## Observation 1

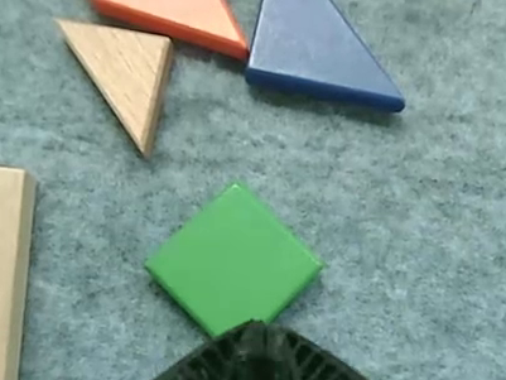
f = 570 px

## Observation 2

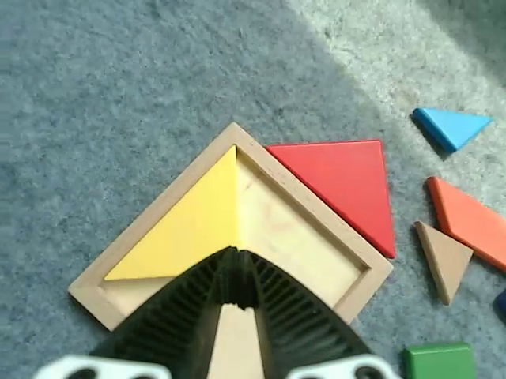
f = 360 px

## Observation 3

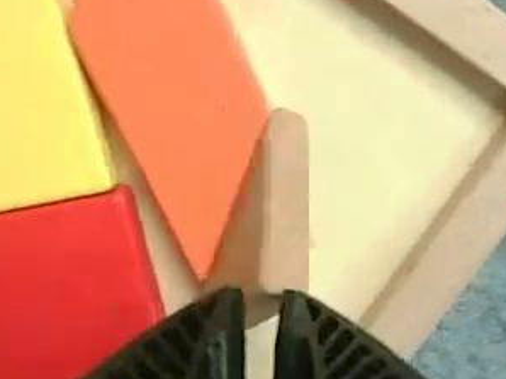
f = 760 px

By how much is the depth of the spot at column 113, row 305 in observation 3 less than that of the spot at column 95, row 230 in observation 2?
5.1 centimeters
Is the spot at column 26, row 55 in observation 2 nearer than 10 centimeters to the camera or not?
no
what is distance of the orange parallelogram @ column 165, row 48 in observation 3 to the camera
12.9 centimeters
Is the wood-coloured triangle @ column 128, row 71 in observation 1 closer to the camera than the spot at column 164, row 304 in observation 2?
no
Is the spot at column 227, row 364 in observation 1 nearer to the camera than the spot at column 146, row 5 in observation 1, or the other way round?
the spot at column 227, row 364 in observation 1
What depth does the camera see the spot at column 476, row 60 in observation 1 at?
17.9 centimeters
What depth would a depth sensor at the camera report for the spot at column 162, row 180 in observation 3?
13.7 centimeters
